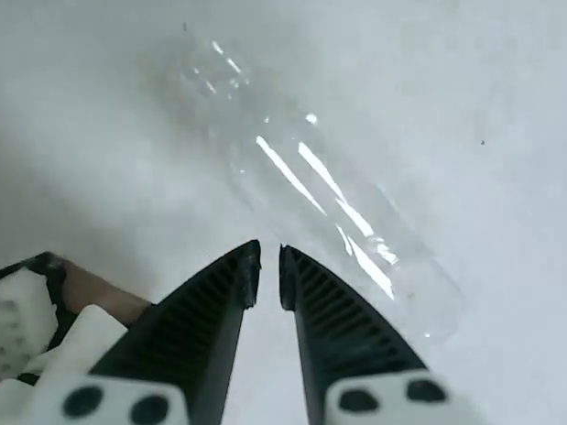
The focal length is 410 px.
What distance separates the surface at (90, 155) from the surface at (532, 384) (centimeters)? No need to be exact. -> 21 cm
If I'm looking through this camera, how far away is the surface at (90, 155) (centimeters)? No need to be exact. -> 15 cm
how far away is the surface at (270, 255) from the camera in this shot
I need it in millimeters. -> 171 mm
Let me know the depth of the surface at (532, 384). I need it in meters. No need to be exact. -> 0.19 m
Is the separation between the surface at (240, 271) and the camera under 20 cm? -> Yes
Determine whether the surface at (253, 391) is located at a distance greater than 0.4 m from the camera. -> No
